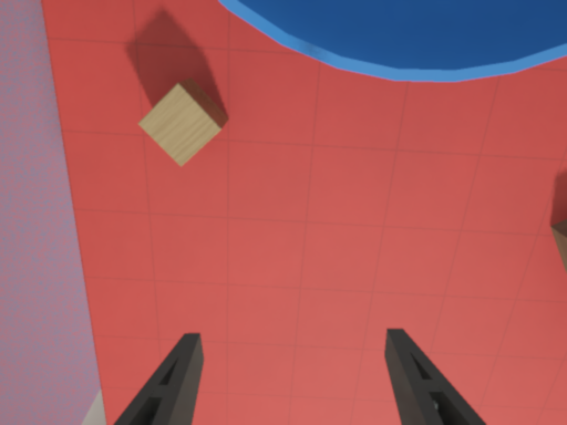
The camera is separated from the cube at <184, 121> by sixteen centimetres.
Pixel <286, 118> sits nineteen centimetres from the camera.
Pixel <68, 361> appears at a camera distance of one hundred thirty-six centimetres.
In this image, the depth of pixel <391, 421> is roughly twenty-six centimetres.
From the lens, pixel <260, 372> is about twenty-four centimetres away.
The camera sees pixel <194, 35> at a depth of seventeen centimetres.
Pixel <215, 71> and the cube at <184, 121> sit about three centimetres from each other.
